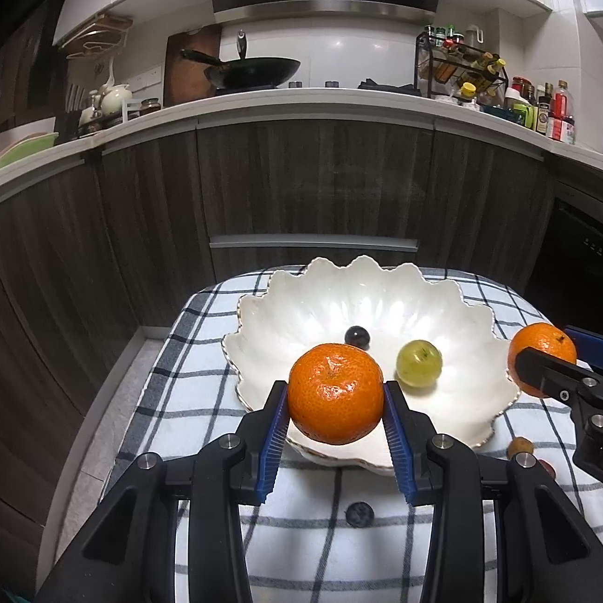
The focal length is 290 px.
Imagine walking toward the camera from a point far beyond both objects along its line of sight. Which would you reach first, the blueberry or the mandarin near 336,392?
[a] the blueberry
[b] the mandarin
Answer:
[a] the blueberry
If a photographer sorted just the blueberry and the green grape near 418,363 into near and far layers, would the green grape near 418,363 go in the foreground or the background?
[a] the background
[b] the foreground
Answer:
[a] the background
